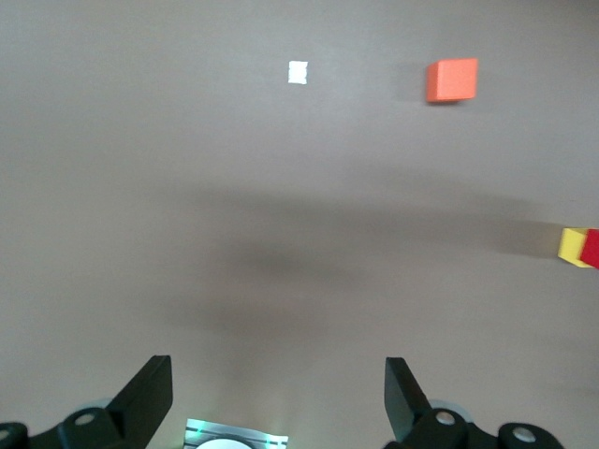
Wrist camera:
> If I crop a thin strip at a time from the left side, which of the orange cube @ (450, 77) or the yellow cube @ (573, 236) stays in the picture longer?
[A] the orange cube
[B] the yellow cube
B
> For someone opposite the camera, to bring the yellow cube @ (573, 236) closer to the orange cube @ (450, 77), should I say move it to your left or right?
[A] left
[B] right
B
